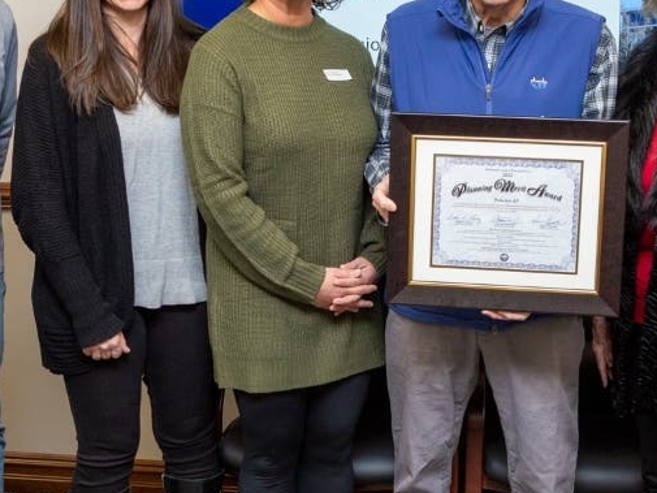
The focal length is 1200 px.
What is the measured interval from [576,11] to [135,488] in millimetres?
2021

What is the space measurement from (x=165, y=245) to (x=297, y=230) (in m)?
0.30

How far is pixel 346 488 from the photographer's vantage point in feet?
8.41

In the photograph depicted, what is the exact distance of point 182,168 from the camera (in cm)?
245

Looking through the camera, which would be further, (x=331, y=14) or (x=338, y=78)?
(x=331, y=14)

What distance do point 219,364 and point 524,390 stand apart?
24.5 inches

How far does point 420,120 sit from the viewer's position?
220 centimetres

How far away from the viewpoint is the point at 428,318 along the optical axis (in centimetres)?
237

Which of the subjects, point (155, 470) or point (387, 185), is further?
point (155, 470)

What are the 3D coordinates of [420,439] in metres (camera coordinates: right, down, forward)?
(0.19, 0.40, 2.46)

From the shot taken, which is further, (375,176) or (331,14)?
(331,14)

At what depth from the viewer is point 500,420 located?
9.09 ft

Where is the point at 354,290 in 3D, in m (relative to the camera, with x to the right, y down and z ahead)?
(0.05, 0.09, 2.37)

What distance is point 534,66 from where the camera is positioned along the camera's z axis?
2278 mm

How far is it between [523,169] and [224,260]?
62cm

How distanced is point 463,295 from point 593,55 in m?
0.53

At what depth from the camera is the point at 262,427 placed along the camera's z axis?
2433mm

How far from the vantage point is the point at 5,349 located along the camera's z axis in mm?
3592

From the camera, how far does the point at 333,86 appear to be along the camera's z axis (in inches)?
92.7

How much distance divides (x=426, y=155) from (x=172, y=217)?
0.57 m

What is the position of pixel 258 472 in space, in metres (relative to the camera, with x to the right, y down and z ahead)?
(-0.15, 0.47, 2.49)
